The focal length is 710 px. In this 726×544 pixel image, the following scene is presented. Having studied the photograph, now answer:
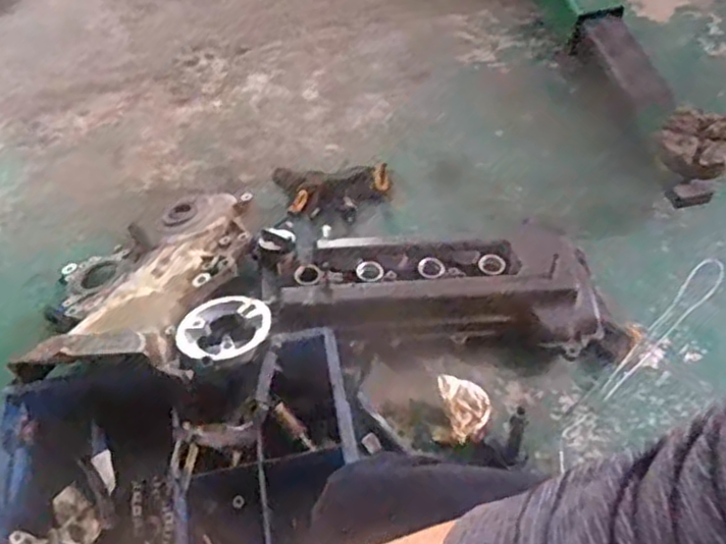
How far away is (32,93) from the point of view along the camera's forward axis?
1.380 metres

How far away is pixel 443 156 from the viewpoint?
3.927 ft

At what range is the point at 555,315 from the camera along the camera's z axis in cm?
95.8

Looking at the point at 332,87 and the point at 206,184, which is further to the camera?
the point at 332,87

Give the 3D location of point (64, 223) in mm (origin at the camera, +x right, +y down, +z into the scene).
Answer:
(-500, -81, 1189)

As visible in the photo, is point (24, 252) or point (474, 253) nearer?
point (474, 253)

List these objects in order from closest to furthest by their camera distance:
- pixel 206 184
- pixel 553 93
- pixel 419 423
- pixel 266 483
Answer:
pixel 266 483
pixel 419 423
pixel 206 184
pixel 553 93

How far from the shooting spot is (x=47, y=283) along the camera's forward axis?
1.114 metres

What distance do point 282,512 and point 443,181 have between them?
59.5 cm

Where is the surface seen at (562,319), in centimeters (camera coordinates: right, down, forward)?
(27.1, 6.4, 96.1)

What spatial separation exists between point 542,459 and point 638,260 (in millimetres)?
365

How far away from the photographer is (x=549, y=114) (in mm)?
1234

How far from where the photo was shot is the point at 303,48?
4.548 feet

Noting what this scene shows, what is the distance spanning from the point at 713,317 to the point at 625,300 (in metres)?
0.124

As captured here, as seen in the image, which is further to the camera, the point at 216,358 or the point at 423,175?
the point at 423,175

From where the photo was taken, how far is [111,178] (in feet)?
4.082

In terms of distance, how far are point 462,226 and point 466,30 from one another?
1.643ft

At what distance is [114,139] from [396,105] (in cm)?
51.8

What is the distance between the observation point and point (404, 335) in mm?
963

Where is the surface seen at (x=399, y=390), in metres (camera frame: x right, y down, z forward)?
(0.049, 0.161, 0.958)

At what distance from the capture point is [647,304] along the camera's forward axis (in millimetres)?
1027

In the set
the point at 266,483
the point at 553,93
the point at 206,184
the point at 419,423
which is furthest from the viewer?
the point at 553,93

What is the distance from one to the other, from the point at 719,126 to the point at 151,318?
32.66 inches
